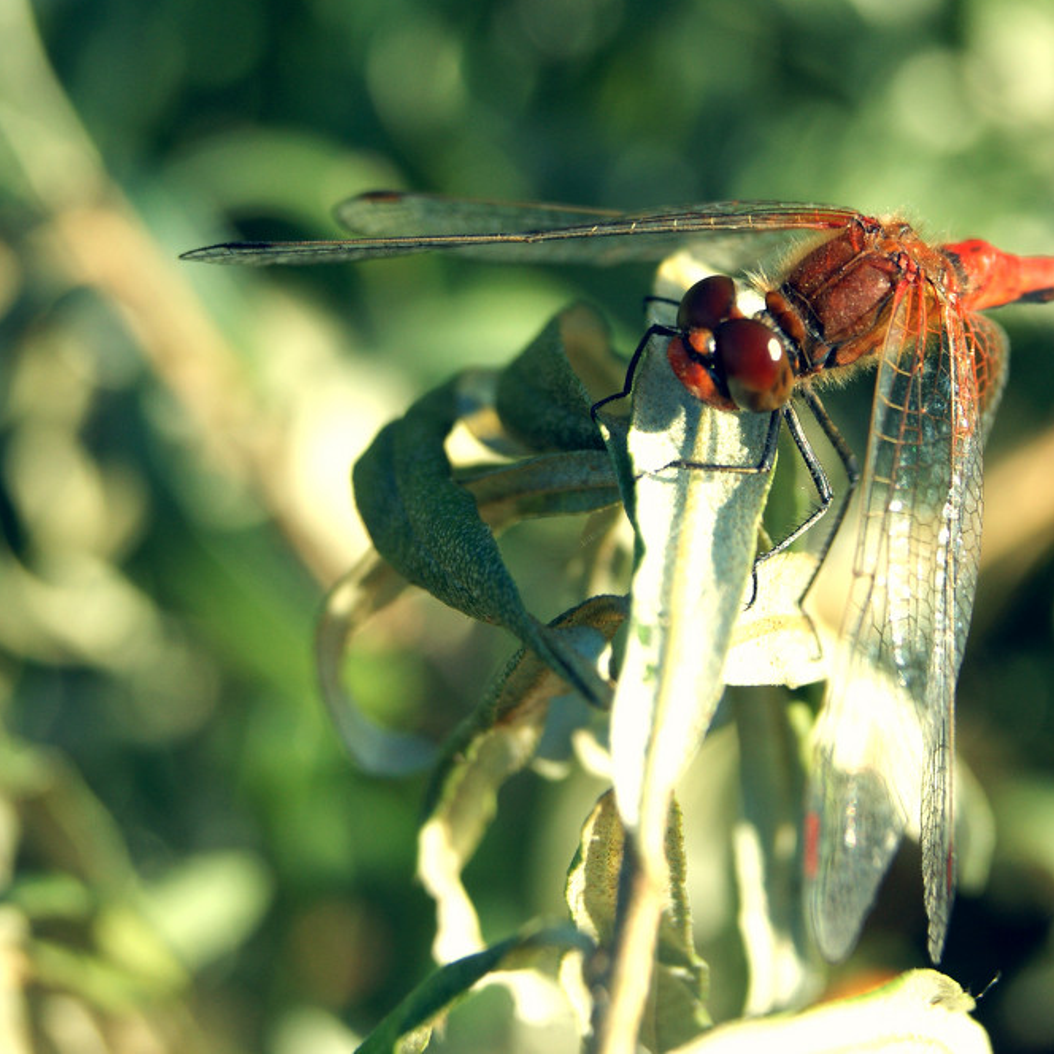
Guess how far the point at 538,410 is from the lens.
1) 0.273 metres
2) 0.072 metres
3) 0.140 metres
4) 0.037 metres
2

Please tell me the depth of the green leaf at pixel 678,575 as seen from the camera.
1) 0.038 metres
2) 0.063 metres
2

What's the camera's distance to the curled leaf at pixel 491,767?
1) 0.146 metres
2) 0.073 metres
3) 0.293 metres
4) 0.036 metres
2

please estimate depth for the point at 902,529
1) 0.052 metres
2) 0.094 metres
2

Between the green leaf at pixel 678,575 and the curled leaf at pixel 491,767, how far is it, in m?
0.015 metres

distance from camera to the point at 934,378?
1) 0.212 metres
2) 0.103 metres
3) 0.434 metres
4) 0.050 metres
2

